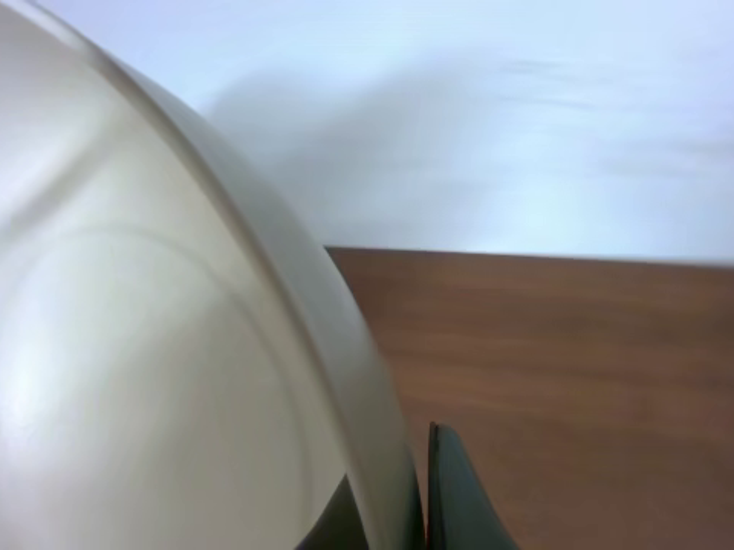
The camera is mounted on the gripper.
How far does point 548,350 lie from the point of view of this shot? It's about 15.8 inches away.
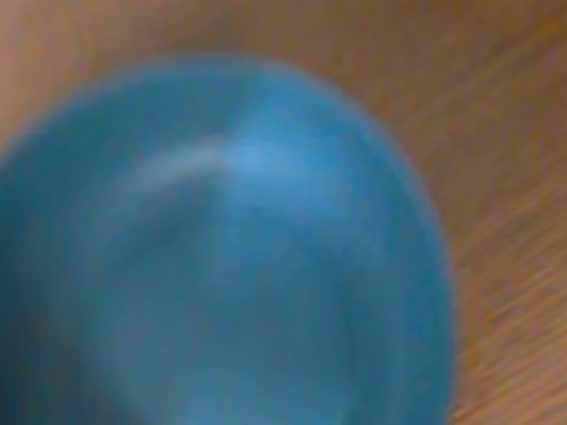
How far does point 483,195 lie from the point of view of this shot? It's about 9.6 inches away.
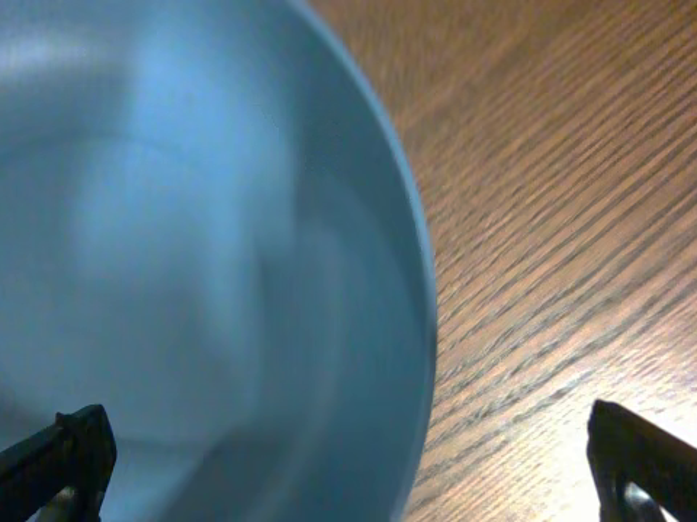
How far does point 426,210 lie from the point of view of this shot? It's about 5.8 inches away.
